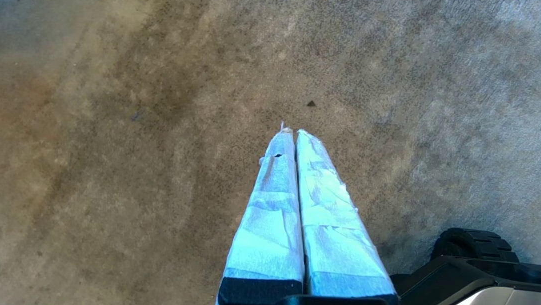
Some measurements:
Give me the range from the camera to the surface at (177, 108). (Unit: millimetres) Roughly 530 millimetres.
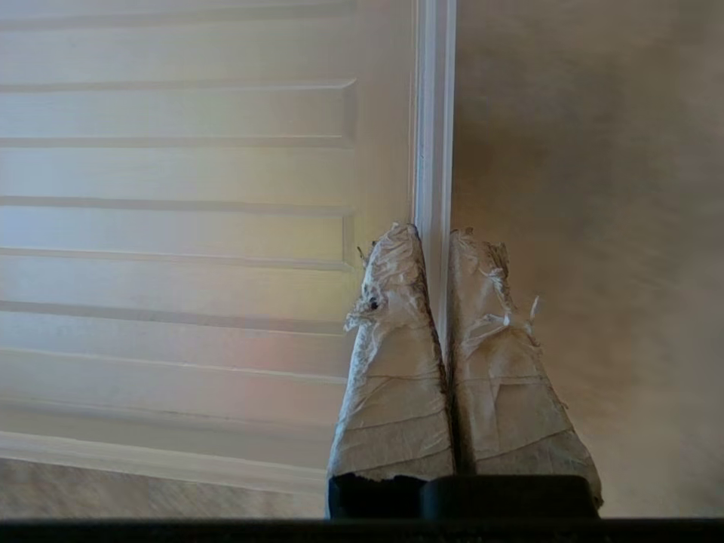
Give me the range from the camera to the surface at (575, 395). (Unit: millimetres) Roughly 349 millimetres.
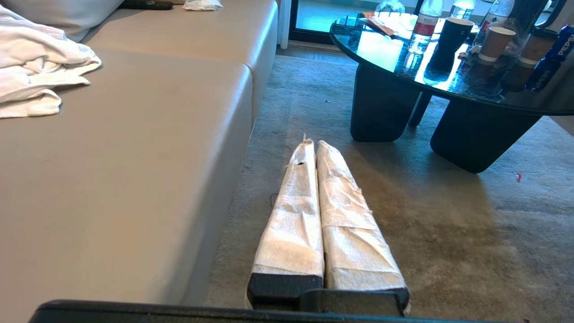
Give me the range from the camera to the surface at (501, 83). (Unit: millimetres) Roughly 847 millimetres.
